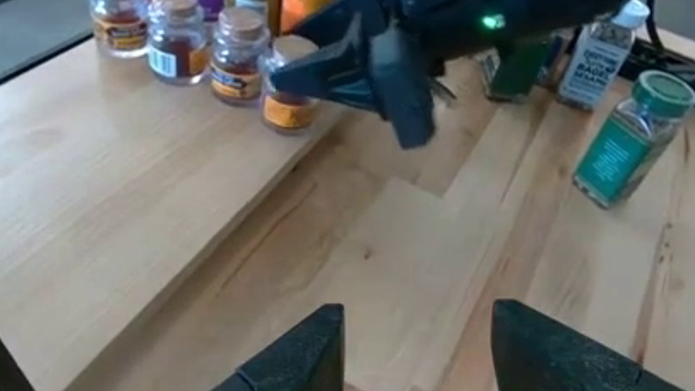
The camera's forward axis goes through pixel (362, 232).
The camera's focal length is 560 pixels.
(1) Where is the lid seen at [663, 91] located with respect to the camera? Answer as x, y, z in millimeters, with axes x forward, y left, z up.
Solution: (408, -224, 103)
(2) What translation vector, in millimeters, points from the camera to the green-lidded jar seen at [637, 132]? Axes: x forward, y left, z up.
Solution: (427, -214, 76)
